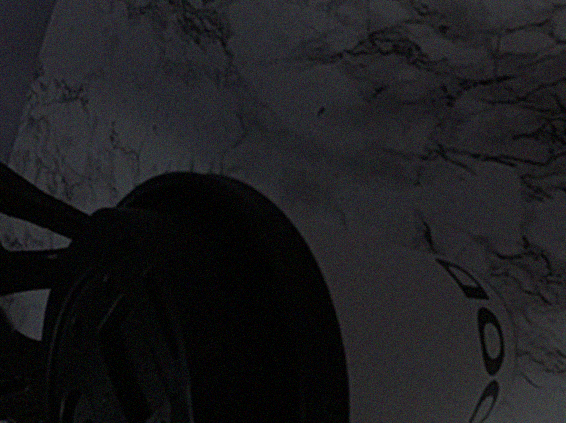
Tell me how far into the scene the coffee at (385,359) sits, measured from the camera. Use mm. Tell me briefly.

Maybe 113 mm.

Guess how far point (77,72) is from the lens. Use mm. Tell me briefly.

Close to 490 mm.

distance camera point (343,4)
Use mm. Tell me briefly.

Estimated at 256 mm.

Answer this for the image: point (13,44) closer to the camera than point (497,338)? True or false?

false

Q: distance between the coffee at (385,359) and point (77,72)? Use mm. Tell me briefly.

About 450 mm, straight-line.

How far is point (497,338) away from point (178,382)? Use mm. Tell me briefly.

~106 mm

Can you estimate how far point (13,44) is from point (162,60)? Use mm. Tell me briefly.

It comes to 344 mm.

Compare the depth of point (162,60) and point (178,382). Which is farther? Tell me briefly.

Point (162,60) lies farther out.

